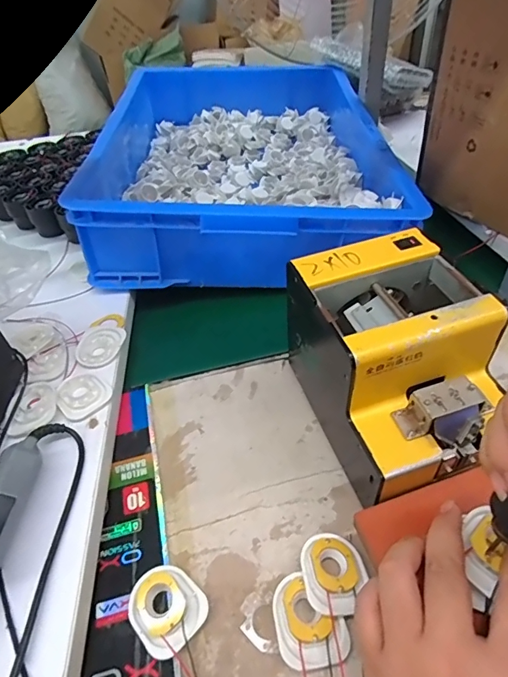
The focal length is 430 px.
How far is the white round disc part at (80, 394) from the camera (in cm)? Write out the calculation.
Edge pixels: (56, 395), (111, 395)
Real span ≈ 5.6 cm
Span in the image = 111 − 56 = 55 px
Depth = focal length × real span ÷ span in the image = 430 × 5.6 ÷ 55 = 43.8 cm
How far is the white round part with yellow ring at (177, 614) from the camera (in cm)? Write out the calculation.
Edge pixels: (196, 583), (139, 640)
Real span ≈ 5.9 cm
Span in the image = √((196 − 139)² + (640 − 583)²) = 81 px
Depth = focal length × real span ÷ span in the image = 430 × 5.9 ÷ 81 = 31.3 cm
